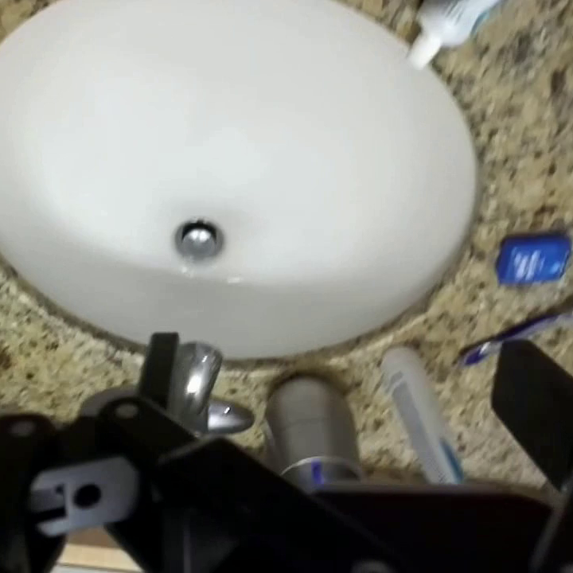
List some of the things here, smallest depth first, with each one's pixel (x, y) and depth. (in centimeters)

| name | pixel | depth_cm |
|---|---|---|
| blue floss container | [529, 259] | 47.6 |
| silver metal canister | [309, 432] | 52.0 |
| white toothpaste tube | [405, 377] | 52.9 |

